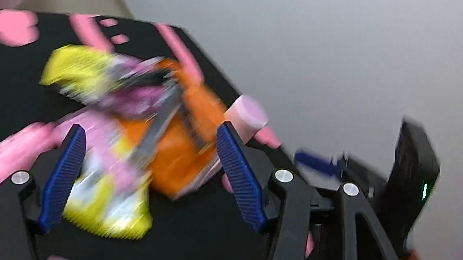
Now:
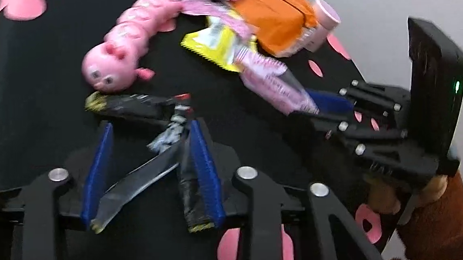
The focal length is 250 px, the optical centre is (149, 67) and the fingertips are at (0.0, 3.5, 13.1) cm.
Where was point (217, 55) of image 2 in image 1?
[90, 217]
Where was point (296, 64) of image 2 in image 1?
[207, 192]
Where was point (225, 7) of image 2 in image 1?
[114, 134]
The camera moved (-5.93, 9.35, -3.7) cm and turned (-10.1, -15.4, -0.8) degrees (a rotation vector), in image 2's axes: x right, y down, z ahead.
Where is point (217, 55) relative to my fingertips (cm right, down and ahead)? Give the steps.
In image 1: (90, 217)
Lens distortion: too large to triangulate
Estimated depth ~ 22.4 cm
Right of the camera ~ 6.3 cm
Down from the camera ~ -1.1 cm
From the fingertips = (right, down, depth) - fingertips = (6.3, -1.1, 22.4) - (0.0, 3.5, 13.1) = (6.3, -4.6, 9.3) cm
Between the fingers? no
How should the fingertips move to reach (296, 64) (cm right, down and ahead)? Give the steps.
In image 1: (207, 192)
Lens distortion: too large to triangulate
Estimated depth ~ 28.0 cm
Right of the camera ~ 18.8 cm
Down from the camera ~ -0.4 cm
From the fingertips = (right, down, depth) - fingertips = (18.8, -0.4, 28.0) - (0.0, 3.5, 13.1) = (18.8, -3.9, 14.9) cm
Between the fingers? no
